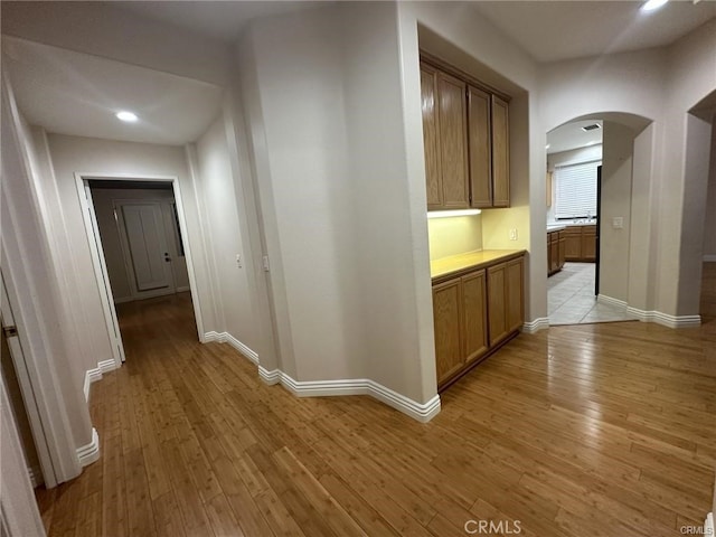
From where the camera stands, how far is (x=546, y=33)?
8.21ft

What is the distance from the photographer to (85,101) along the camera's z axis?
2273 mm

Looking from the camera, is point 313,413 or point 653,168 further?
point 653,168

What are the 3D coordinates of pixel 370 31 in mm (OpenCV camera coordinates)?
(81, -1483, 1797)

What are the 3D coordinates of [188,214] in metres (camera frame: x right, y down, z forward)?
(-2.16, -0.69, 3.65)

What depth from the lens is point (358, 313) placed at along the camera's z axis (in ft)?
7.40

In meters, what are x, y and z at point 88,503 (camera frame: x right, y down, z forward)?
(-1.47, 1.29, 1.57)

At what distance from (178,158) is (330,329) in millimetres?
3055

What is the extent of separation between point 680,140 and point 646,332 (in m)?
1.97

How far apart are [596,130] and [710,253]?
370 centimetres

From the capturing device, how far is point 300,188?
6.95ft

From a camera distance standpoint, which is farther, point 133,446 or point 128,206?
point 128,206

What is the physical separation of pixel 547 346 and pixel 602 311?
1.51m

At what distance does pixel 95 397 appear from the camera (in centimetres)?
269

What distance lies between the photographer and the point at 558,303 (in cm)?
417

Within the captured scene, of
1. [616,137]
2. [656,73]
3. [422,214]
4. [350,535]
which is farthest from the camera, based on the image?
[616,137]

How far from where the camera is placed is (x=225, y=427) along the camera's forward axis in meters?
2.08

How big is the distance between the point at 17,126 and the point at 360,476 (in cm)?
279

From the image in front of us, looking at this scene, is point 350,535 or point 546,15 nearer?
point 350,535

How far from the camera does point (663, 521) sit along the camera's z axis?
4.02ft

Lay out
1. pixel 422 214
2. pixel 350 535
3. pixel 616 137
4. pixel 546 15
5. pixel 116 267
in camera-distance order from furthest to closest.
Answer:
pixel 116 267 > pixel 616 137 > pixel 546 15 > pixel 422 214 > pixel 350 535

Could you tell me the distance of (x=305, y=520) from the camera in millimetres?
1365

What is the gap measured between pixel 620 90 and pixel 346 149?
10.2ft
